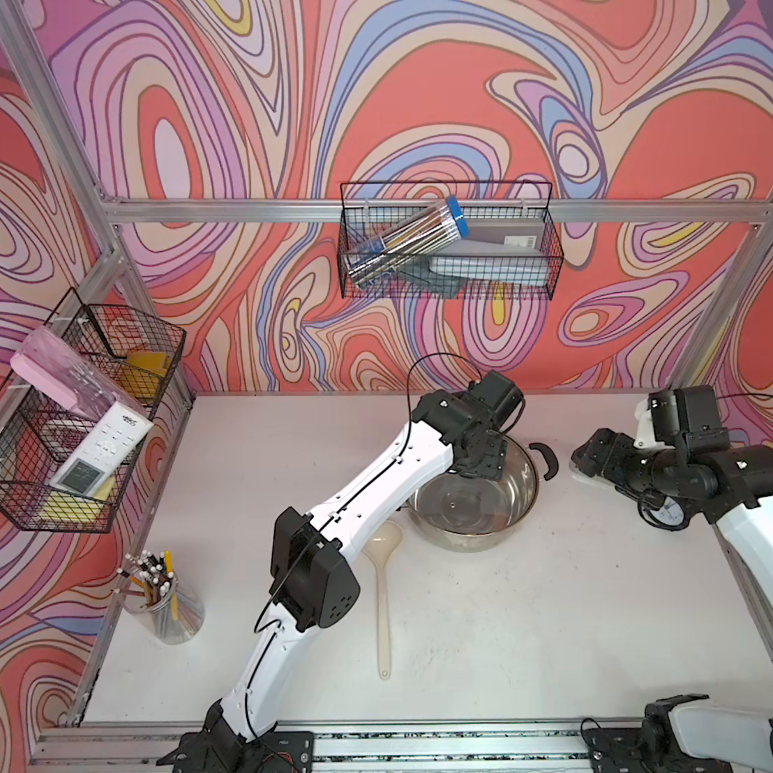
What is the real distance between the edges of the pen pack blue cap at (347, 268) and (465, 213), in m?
0.202
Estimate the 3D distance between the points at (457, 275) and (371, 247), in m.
0.145
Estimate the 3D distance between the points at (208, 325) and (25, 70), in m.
0.489
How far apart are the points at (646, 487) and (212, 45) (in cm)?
87.1
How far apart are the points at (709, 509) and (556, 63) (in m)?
0.699
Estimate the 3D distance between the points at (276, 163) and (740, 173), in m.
0.802
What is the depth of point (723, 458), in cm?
50.5
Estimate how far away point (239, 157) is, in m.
0.863
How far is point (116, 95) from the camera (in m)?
0.786
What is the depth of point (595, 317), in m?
1.124
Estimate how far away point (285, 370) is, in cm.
121.8
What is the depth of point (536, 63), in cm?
77.8
